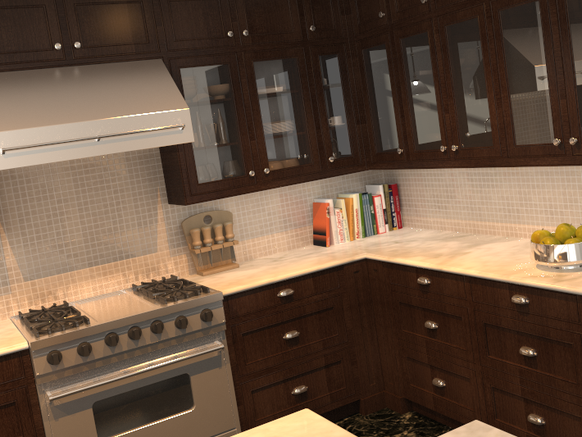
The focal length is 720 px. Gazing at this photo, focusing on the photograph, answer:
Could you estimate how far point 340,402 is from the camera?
13.4 feet

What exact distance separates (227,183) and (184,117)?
56 cm

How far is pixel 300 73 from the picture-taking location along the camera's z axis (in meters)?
4.21

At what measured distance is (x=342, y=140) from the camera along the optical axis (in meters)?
4.37

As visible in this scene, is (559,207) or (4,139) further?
(559,207)

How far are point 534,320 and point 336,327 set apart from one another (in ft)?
4.24

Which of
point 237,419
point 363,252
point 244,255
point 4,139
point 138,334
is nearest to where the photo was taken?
point 4,139

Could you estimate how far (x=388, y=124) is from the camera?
13.8 ft

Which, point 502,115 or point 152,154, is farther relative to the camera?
point 152,154

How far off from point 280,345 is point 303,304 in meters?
0.25

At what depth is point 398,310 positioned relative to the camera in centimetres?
393

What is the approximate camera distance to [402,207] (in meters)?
4.75

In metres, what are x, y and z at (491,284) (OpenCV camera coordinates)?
(0.90, 0.30, 3.22)

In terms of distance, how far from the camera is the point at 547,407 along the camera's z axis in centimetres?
307

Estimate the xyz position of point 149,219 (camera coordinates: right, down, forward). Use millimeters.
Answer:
(-797, 3, 4151)

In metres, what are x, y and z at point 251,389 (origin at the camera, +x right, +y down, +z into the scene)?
(-0.20, 0.89, 3.82)

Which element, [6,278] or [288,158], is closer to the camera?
[6,278]

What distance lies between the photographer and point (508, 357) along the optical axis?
324cm

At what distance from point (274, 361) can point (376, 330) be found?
0.65 metres

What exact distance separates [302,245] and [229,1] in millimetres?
1567

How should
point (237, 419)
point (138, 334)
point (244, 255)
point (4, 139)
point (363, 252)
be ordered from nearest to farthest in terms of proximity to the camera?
point (4, 139)
point (138, 334)
point (237, 419)
point (363, 252)
point (244, 255)

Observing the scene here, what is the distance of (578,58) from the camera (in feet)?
9.60

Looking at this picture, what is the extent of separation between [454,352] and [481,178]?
3.39ft
